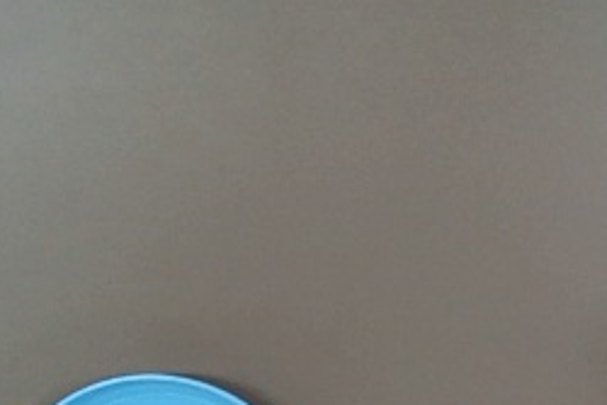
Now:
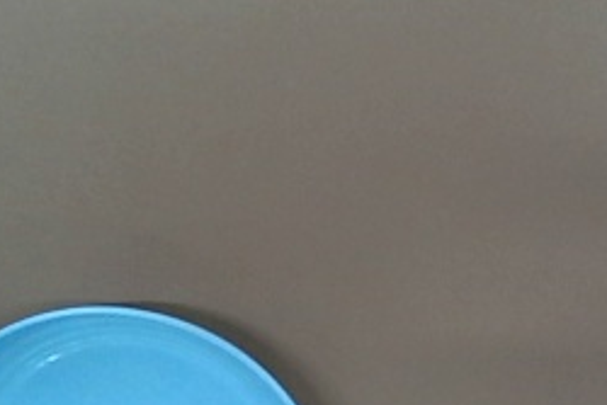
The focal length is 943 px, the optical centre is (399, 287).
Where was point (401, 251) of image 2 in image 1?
[365, 326]
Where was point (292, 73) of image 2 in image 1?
[281, 201]
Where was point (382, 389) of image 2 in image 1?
out of view
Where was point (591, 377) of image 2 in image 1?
out of view
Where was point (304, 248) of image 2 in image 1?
[293, 327]
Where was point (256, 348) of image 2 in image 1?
out of view
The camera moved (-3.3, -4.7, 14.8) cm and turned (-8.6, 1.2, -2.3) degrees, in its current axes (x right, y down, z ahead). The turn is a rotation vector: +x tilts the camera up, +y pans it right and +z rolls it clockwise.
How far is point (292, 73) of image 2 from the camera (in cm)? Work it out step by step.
Match in image 1: (281, 201)
Lens distortion: small
Without the rotation = (281, 201) rotated by (8.6, -1.2, 2.3) degrees = (264, 49)
Disparity in x = 264 - 292 = -28 px
Pixels from centre = 264 - 399 = -135 px
Depth = (focal length * move right - pixels from centre * move ahead) / disparity = (943 * (-3.3) - (-135) * 14.8) / (-28) = (-3111.9 - (-1998)) / (-28) = -1113.9 / (-28) = 39.8 cm
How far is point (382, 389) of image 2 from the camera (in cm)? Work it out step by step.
Match in image 1: out of view, so can't triangulate
Estimated depth ~ 44.9 cm
